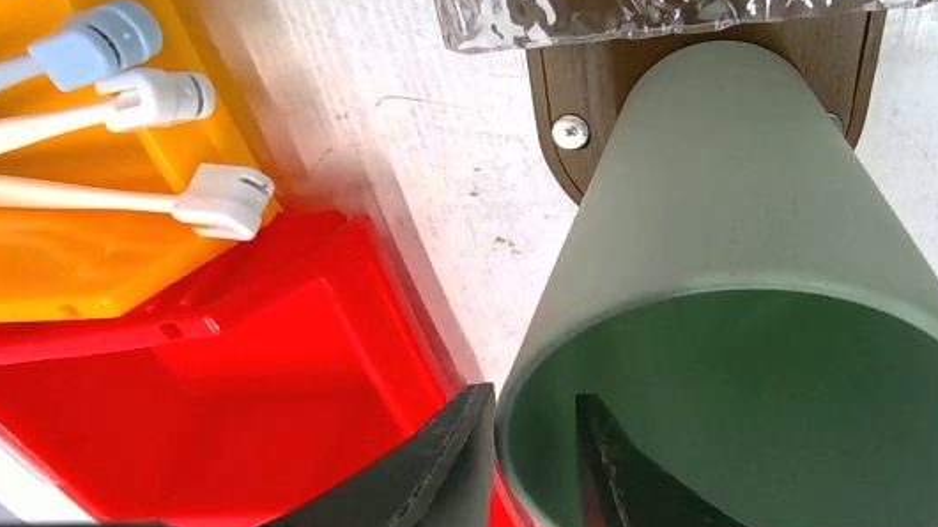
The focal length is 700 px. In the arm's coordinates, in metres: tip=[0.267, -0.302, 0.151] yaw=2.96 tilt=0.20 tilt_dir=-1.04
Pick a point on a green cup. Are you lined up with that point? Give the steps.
Green cup: at (880, 384)
Where the gripper would land: (532, 406)
Gap right in the picture ≈ 0.074 m
Gap up in the picture ≈ 0.003 m
Picture right, in the arm's axes = (cos(yaw), sin(yaw)) = (cos(2.96), sin(2.96)) = (-0.984, 0.181)
Picture up, in the arm's axes = (-sin(yaw), cos(yaw)) = (-0.181, -0.984)
Move = gap right × picture right + gap up × picture up = 0.074 × (-0.984, 0.181) + 0.003 × (-0.181, -0.984) = (-0.073, 0.010) m
New position = tip + move = (0.267, -0.302) + (-0.073, 0.010) = (0.194, -0.292) m
Distance to move = √((-0.073)² + 0.010²) = 0.074 m
Lined up (within 0.02 m)? 0.074 ≥ 0.02, so no
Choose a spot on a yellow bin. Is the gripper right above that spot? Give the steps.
Yellow bin: at (92, 264)
Where the gripper would land: (532, 406)
Gap right in the picture ≈ -0.171 m
Gap up in the picture ≈ -0.033 m (as if seen from straight overhead; perspective puts the point's pixel above the landing spot)
Picture right, in the arm's axes = (cos(yaw), sin(yaw)) = (cos(2.96), sin(2.96)) = (-0.984, 0.181)
Picture up, in the arm's axes = (-sin(yaw), cos(yaw)) = (-0.181, -0.984)
Move = gap right × picture right + gap up × picture up = -0.171 × (-0.984, 0.181) + (-0.033) × (-0.181, -0.984) = (0.174, 0.002) m
New position = tip + move = (0.267, -0.302) + (0.174, 0.002) = (0.441, -0.300) m
Distance to move = √(0.174² + 0.002²) = 0.174 m
Lined up (within 0.02 m)? 0.174 ≥ 0.02, so no
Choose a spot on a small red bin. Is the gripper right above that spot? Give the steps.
Small red bin: at (207, 411)
Where the gripper would land: (532, 406)
Gap right in the picture ≈ -0.202 m
Gap up in the picture ≈ -0.169 m
Picture right, in the arm's axes = (cos(yaw), sin(yaw)) = (cos(2.96), sin(2.96)) = (-0.984, 0.181)
Picture up, in the arm's axes = (-sin(yaw), cos(yaw)) = (-0.181, -0.984)
Move = gap right × picture right + gap up × picture up = -0.202 × (-0.984, 0.181) + (-0.169) × (-0.181, -0.984) = (0.229, 0.130) m
New position = tip + move = (0.267, -0.302) + (0.229, 0.130) = (0.496, -0.172) m
Distance to move = √(0.229² + 0.130²) = 0.263 m
Lined up (within 0.02 m)? 0.263 ≥ 0.02, so no
